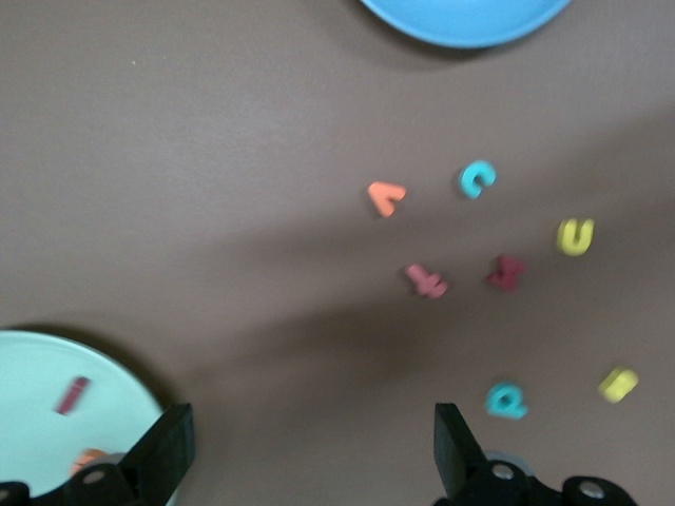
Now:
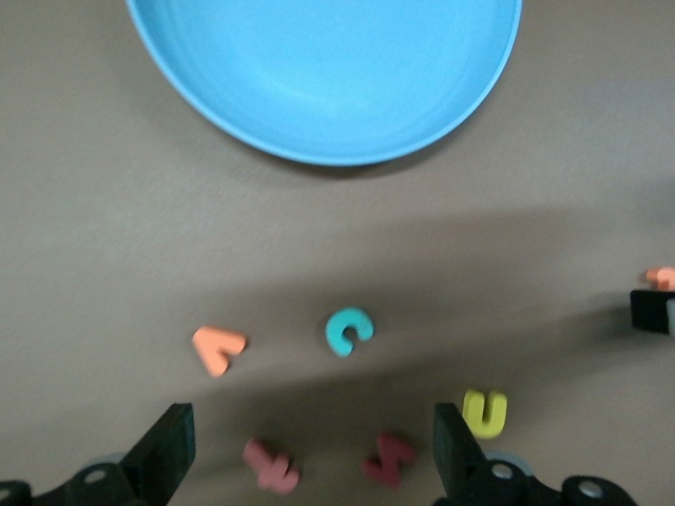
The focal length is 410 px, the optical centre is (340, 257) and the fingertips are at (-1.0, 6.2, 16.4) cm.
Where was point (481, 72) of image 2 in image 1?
out of view
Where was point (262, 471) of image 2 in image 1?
[420, 282]
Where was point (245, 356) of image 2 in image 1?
[405, 201]
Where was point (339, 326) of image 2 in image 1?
[470, 176]
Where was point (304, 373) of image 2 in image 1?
[446, 213]
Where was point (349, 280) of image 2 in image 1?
[476, 140]
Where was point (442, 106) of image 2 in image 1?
out of view
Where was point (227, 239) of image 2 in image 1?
[384, 115]
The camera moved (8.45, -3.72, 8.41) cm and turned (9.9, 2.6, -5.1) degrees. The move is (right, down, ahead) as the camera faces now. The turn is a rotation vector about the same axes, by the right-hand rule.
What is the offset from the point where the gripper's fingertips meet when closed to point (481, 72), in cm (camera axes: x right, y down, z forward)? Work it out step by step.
Match in image 1: out of view, so can't triangulate
Depth by eye ≈ 21.3 cm
Right of the camera = (x - centre x) · depth / focal length = (481 - 340) · 21.3 / 410 = 7.3 cm
Down from the camera = (y - centre y) · depth / focal length = (72 - 257) · 21.3 / 410 = -9.6 cm
From the fingertips = (right, down, depth) - fingertips = (7.3, -9.6, 21.3) - (-1.0, 6.2, 16.4) = (8.3, -15.8, 4.9) cm
If I closed now, would that point be between the fingertips? no
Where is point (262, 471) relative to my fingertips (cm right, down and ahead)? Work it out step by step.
Match in image 1: (420, 282)
Lens distortion: small
Without the rotation = (420, 282) rotated by (-9.9, -2.6, 5.1) degrees = (397, 360)
Disparity in x = 397 - 262 = 135 px
Pixels from centre = 397 - 340 = 57 px
Depth = (focal length · move right - pixels from centre · move ahead) / disparity = (410 · 8.45 - 57 · 8.41) / 135 = (3464.5 - 479.37) / 135 = 2985.13 / 135 = 22.1 cm
Right of the camera ≈ -4.3 cm
Down from the camera ≈ 11.7 cm
From the fingertips = (right, down, depth) - fingertips = (-4.3, 11.7, 22.1) - (-1.0, 6.2, 16.4) = (-3.3, 5.5, 5.7) cm
If I closed now, would that point be between the fingertips? no
